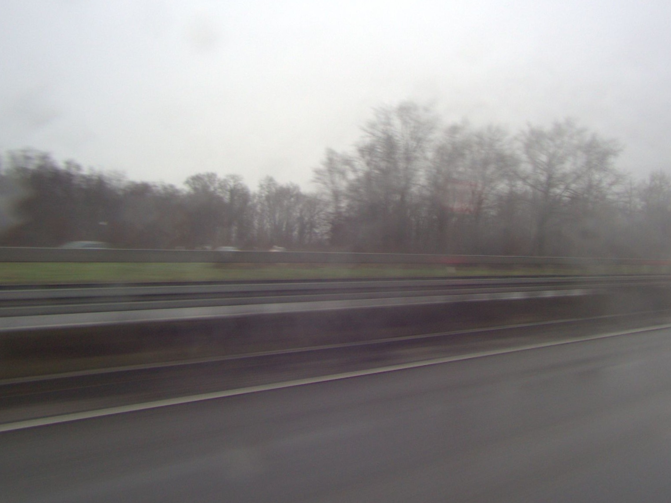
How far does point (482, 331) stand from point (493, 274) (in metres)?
3.30

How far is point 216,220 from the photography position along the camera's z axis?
6728 mm

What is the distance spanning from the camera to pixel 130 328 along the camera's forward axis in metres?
5.87

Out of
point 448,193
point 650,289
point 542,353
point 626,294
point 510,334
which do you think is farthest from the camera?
point 650,289

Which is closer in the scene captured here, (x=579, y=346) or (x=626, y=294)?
(x=579, y=346)

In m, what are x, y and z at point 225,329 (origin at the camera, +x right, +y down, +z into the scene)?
(-1.72, 1.17, 6.70)

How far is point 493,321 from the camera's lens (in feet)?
28.1

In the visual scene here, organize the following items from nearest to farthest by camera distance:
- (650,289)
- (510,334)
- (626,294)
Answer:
1. (510,334)
2. (626,294)
3. (650,289)

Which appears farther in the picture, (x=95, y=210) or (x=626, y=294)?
(x=626, y=294)

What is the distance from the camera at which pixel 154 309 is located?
6.16m

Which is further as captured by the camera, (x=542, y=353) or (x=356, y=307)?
(x=356, y=307)

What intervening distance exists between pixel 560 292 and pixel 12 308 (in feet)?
40.3

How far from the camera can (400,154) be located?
10081 millimetres

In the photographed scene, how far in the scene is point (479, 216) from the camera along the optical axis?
968cm

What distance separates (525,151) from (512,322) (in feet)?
11.3

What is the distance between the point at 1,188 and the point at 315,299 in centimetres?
476

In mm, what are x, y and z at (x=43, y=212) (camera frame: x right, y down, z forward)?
(-3732, -480, 5452)

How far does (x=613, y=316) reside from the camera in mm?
10727

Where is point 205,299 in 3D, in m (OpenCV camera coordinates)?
(-1.94, 0.69, 6.38)

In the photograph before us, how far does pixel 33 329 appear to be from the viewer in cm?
568

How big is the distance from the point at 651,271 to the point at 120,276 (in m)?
16.4

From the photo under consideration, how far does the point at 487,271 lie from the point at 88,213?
780cm

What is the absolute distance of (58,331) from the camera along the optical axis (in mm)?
5384
